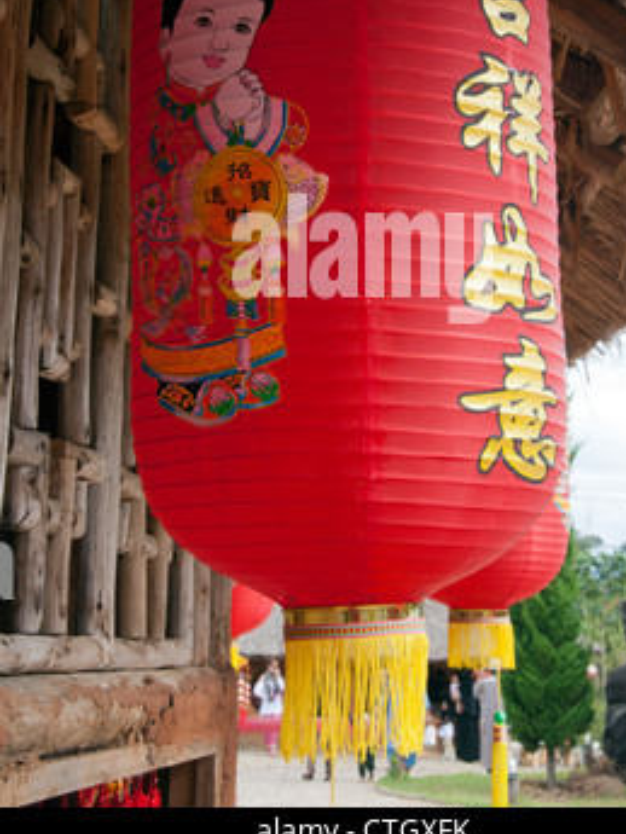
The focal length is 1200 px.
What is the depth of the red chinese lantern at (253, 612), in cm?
644.1
